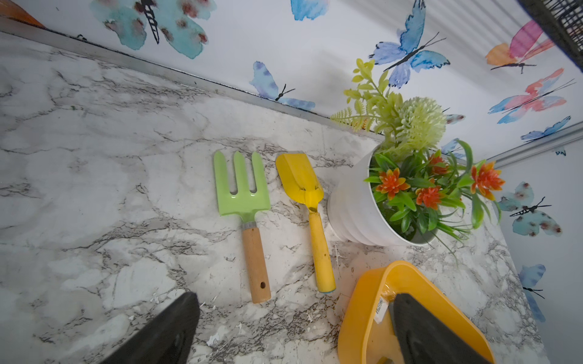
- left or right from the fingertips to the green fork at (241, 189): Left
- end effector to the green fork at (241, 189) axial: 0.189m
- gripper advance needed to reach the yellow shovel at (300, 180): 0.214m
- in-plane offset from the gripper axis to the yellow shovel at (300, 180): 0.009m to the right, then 0.043m down
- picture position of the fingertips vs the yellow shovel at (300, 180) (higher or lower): Lower
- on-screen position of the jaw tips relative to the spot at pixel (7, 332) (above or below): Above
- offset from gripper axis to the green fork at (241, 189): 0.073m to the left, then 0.045m down
